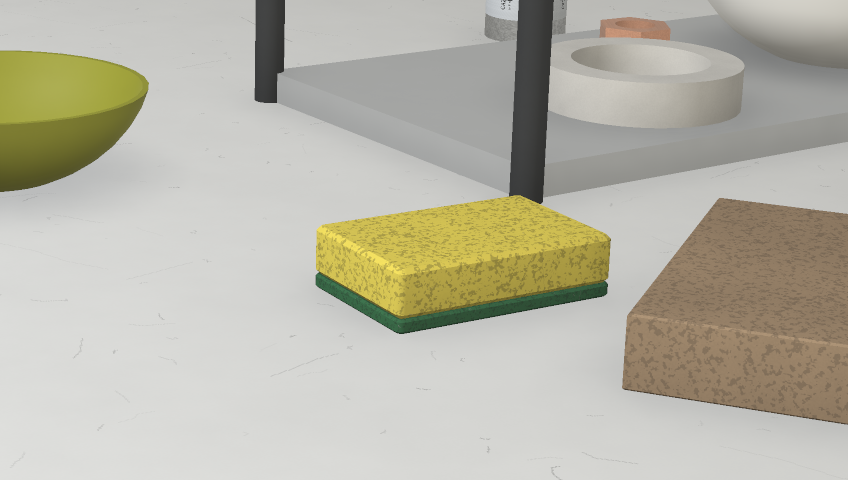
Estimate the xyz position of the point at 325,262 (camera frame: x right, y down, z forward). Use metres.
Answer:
(-0.041, 0.009, 0.864)

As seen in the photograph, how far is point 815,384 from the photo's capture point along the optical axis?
749 mm

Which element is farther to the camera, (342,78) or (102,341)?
(342,78)

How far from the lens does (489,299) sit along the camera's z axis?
2.761 ft

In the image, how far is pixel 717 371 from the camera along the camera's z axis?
2.493 feet

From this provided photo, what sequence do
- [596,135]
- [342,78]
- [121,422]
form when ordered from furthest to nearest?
[342,78], [596,135], [121,422]

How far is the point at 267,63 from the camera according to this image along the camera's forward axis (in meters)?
1.17

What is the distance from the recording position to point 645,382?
2.528 ft

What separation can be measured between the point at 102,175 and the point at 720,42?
17.55 inches

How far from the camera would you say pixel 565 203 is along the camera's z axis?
1.01 metres

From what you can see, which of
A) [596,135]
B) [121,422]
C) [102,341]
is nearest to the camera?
[121,422]

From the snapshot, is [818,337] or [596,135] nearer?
[818,337]

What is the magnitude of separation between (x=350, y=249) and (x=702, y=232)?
14.7cm

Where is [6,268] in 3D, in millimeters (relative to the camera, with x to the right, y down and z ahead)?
(-177, 12, 884)

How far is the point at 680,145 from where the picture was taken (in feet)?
3.48

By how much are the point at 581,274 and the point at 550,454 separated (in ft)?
0.53

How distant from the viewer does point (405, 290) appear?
0.82 meters

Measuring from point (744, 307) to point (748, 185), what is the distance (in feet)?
0.92

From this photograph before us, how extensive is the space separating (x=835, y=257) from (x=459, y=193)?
233 millimetres

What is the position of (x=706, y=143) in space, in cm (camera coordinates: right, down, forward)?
(14.5, -5.0, 107.2)

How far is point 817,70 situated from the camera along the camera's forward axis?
1.23m

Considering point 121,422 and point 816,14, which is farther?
point 816,14

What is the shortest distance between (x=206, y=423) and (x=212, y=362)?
59 millimetres
